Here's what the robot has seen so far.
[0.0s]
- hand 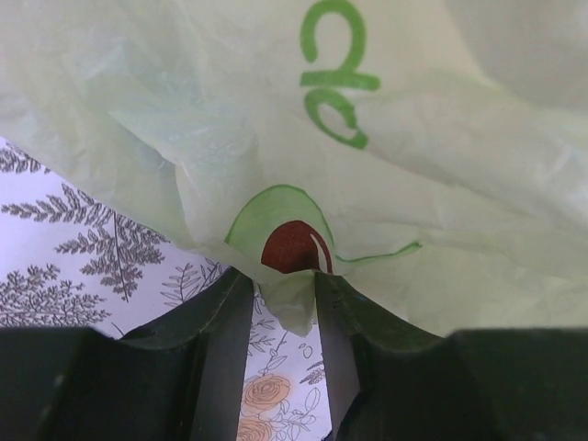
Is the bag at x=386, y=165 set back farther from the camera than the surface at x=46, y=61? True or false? True.
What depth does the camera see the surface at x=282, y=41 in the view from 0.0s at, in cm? 12.7 centimetres.
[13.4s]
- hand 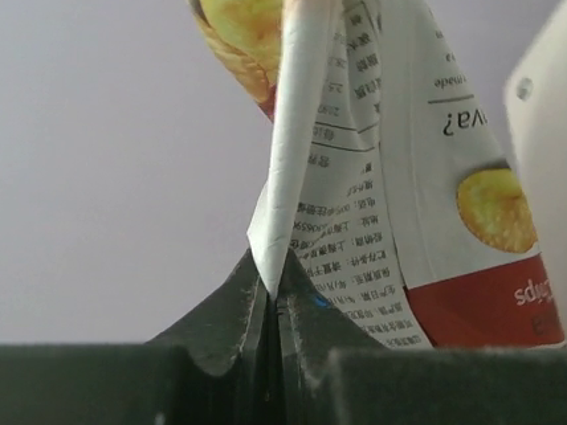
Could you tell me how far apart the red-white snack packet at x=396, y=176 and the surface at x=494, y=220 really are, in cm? 3.3 centimetres.
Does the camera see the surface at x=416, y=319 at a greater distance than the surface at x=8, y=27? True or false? False.
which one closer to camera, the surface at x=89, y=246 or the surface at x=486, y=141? The surface at x=486, y=141.
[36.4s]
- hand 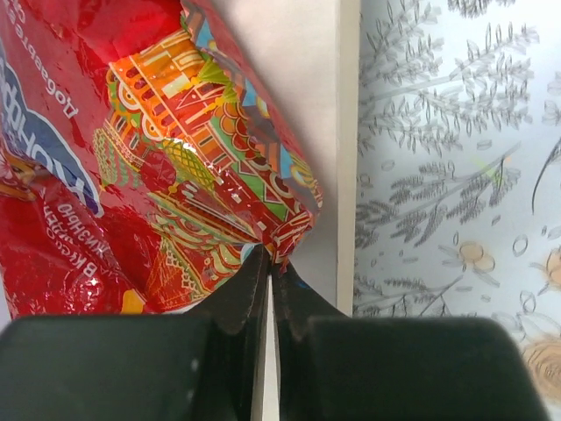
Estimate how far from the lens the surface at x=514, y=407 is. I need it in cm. 2.8 centimetres.
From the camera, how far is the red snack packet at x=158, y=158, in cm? 12.8 centimetres.
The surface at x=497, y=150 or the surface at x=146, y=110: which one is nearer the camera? The surface at x=146, y=110.
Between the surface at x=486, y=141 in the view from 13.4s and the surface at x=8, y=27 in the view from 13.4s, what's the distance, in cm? 32.0 centimetres.
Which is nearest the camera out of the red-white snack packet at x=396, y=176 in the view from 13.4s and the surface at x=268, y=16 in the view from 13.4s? The surface at x=268, y=16 in the view from 13.4s.
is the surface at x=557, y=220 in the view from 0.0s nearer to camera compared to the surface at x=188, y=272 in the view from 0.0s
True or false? False.
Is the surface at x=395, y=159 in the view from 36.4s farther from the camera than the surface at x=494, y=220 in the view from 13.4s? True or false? True.
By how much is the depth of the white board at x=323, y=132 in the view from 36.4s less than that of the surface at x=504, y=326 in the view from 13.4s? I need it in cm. 2.3 centimetres.
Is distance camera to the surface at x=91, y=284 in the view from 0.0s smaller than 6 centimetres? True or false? False.
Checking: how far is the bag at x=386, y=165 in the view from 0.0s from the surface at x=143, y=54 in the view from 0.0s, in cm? 10.2 centimetres.
